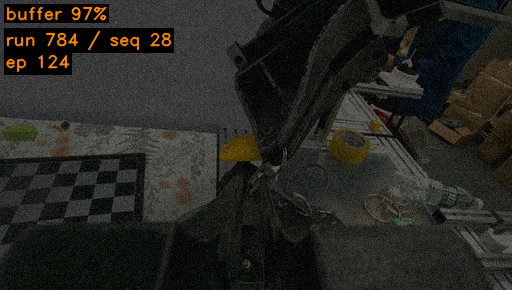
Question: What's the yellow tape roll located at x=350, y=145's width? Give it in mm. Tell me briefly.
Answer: 103 millimetres wide.

